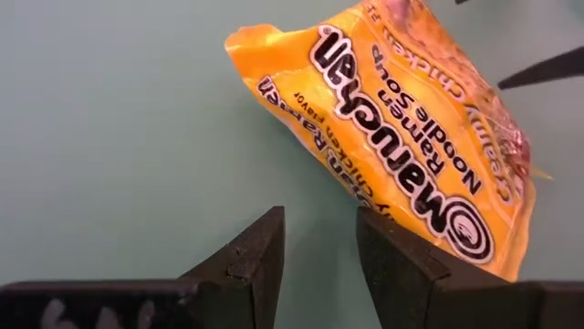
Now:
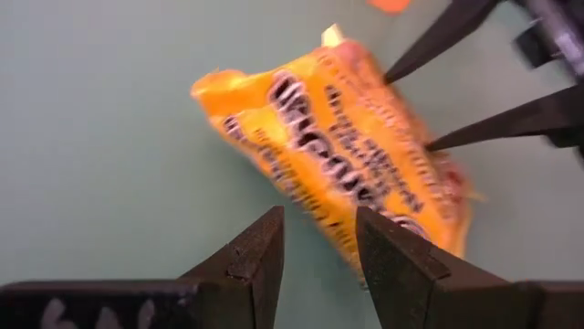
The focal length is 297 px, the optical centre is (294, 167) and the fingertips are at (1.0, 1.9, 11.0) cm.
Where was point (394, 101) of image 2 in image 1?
[452, 61]
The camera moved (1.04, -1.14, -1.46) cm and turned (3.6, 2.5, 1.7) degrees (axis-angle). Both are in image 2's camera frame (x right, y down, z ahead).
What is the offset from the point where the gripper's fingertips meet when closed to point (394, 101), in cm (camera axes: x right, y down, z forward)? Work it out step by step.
In image 1: (452, 61)
Lens distortion: small
Without the rotation = (452, 61) rotated by (-3.6, -2.5, -1.7) degrees = (430, 79)
Shift in x = 430 − 394 = 36 px
Pixels from centre = 430 − 294 = 136 px
Depth = (focal length × move right − pixels from centre × move ahead) ÷ shift = (297 × 1.04 − 136 × (-1.46)) ÷ 36 = (308.88 − (-198.56)) ÷ 36 = 507.44 ÷ 36 = 14.1 cm
Right of the camera = (x − centre x) × depth ÷ focal length = (394 − 294) × 14.1 ÷ 297 = 4.7 cm
Down from the camera = (y − centre y) × depth ÷ focal length = (101 − 167) × 14.1 ÷ 297 = -3.1 cm
From the fingertips = (right, down, depth) − fingertips = (4.7, -3.1, 14.1) − (1.0, 1.9, 11.0) = (3.7, -5.0, 3.1) cm
If I closed now, would that point be between the fingertips? no
